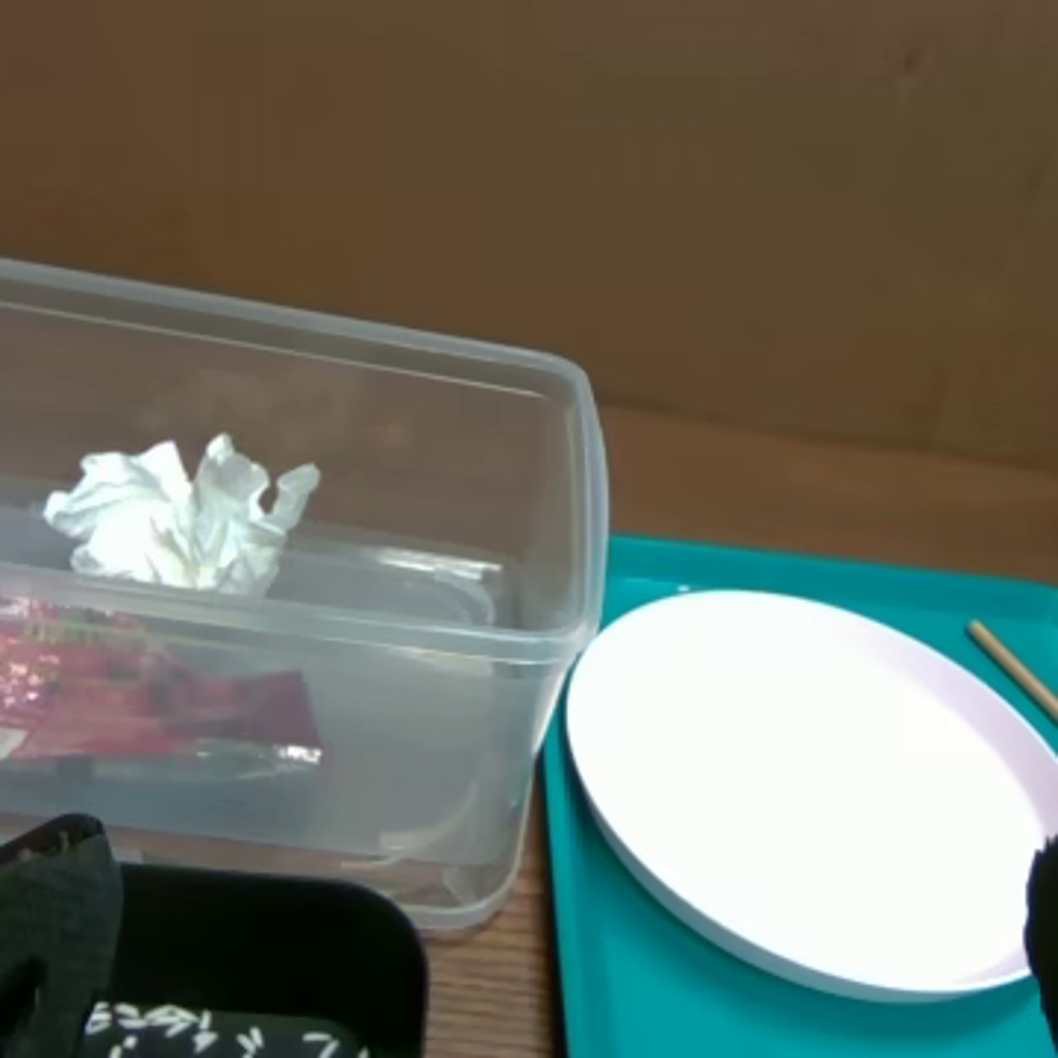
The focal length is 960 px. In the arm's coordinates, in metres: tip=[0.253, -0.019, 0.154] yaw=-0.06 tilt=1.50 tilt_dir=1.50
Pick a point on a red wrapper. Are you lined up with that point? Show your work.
Red wrapper: pixel (36, 680)
Spot straight below the gripper: below the image
Gap right in the image ~ -0.122 m
Gap up in the image ~ 0.128 m
Image right, in the arm's axes = (cos(yaw), sin(yaw)) = (cos(-0.06), sin(-0.06)) = (0.998, -0.060)
Image up, in the arm's axes = (-sin(yaw), cos(yaw)) = (0.060, 0.998)
Move = gap right * image right + gap up * image up = -0.122 * (0.998, -0.060) + 0.128 * (0.060, 0.998) = (-0.114, 0.135) m
Target = tip + move = (0.253, -0.019) + (-0.114, 0.135) = (0.139, 0.116) m
Distance to move = sqrt((-0.114)**2 + 0.135**2) = 0.177 m
Lined up (within 0.02 m)? 0.177 >= 0.02, so no
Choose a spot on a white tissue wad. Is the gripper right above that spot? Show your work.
White tissue wad: pixel (174, 530)
Spot straight below the gripper: below the image
Gap right in the image ~ -0.120 m
Gap up in the image ~ 0.218 m
Image right, in the arm's axes = (cos(yaw), sin(yaw)) = (cos(-0.06), sin(-0.06)) = (0.998, -0.060)
Image up, in the arm's axes = (-sin(yaw), cos(yaw)) = (0.060, 0.998)
Move = gap right * image right + gap up * image up = -0.120 * (0.998, -0.060) + 0.218 * (0.060, 0.998) = (-0.107, 0.225) m
Target = tip + move = (0.253, -0.019) + (-0.107, 0.225) = (0.146, 0.206) m
Distance to move = sqrt((-0.107)**2 + 0.225**2) = 0.249 m
Lined up (within 0.02 m)? 0.249 >= 0.02, so no
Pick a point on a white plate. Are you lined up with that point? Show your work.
White plate: pixel (833, 794)
Spot straight below the gripper: below the image
Gap right in the image ~ 0.122 m
Gap up in the image ~ 0.181 m
Image right, in the arm's axes = (cos(yaw), sin(yaw)) = (cos(-0.06), sin(-0.06)) = (0.998, -0.060)
Image up, in the arm's axes = (-sin(yaw), cos(yaw)) = (0.060, 0.998)
Move = gap right * image right + gap up * image up = 0.122 * (0.998, -0.060) + 0.181 * (0.060, 0.998) = (0.133, 0.173) m
Target = tip + move = (0.253, -0.019) + (0.133, 0.173) = (0.386, 0.154) m
Distance to move = sqrt(0.133**2 + 0.173**2) = 0.218 m
Lined up (within 0.02 m)? 0.218 >= 0.02, so no
